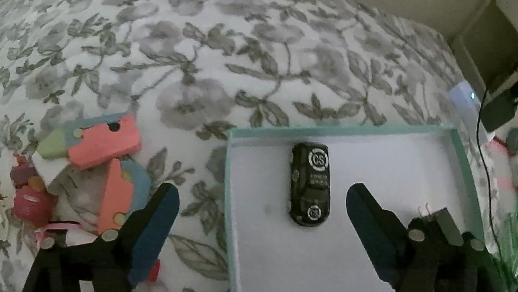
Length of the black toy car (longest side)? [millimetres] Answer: I'd put the black toy car at 69 mm.
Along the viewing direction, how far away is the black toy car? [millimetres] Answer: It's roughly 180 mm from the lens.
